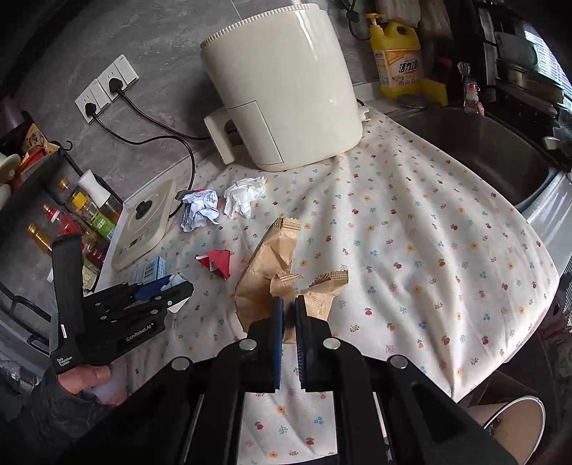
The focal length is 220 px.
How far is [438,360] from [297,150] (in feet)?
1.030

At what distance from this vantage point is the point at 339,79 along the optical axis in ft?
0.772

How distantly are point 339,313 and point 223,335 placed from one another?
116mm

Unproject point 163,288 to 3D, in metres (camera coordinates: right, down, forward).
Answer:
(-0.144, 0.051, 0.228)

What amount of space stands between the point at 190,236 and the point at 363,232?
261mm

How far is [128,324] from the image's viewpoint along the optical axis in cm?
13.4

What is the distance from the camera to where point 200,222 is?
31.2 centimetres

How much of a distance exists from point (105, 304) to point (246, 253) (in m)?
0.182

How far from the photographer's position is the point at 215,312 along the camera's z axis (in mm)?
223

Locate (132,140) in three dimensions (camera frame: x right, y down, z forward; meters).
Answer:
(-0.377, -0.258, 0.397)

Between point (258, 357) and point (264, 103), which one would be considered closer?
point (258, 357)

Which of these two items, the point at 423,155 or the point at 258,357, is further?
the point at 423,155

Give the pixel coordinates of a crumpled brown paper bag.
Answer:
(272,272)

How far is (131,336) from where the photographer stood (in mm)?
130

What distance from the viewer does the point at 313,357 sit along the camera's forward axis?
71 millimetres

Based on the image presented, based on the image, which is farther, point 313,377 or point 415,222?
point 415,222

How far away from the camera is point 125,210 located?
1.566 ft

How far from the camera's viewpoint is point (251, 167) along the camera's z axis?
1.243 feet
